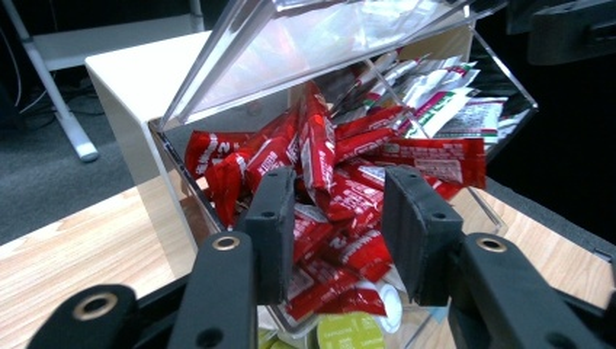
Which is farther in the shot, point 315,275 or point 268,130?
point 268,130

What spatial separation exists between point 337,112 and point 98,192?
1329 millimetres

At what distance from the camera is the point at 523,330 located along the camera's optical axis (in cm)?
4.6

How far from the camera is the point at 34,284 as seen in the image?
0.312m

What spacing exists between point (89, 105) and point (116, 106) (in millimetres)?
1900

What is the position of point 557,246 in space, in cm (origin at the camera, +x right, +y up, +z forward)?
(32.2, -9.2, 40.4)

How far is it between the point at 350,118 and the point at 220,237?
0.156m

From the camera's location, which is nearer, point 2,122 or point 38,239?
point 38,239

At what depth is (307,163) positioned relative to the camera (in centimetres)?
12.6

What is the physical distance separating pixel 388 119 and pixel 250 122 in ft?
0.239

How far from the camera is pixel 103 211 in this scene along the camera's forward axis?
1.256 ft

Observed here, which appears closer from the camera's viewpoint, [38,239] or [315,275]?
[315,275]

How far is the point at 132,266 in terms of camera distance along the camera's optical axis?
0.335 metres

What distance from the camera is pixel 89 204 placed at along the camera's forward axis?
118.8 cm

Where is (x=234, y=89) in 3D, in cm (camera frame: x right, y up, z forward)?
(-2.2, 2.6, 9.5)

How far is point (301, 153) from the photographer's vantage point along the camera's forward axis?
14.2 cm

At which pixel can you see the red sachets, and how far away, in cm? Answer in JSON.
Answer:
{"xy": [327, 166], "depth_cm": 12.3}

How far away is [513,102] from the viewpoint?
9.91 inches
